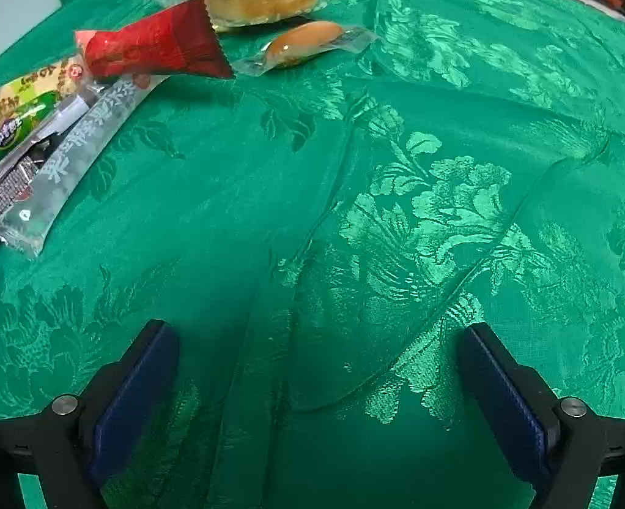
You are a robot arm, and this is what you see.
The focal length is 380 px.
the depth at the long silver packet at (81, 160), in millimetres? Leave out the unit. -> 151
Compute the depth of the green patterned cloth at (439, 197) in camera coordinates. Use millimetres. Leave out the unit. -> 148
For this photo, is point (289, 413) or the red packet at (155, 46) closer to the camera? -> point (289, 413)
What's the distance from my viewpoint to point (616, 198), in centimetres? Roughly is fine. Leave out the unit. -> 15
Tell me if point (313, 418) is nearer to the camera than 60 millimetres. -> No.
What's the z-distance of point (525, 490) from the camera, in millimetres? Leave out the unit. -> 88
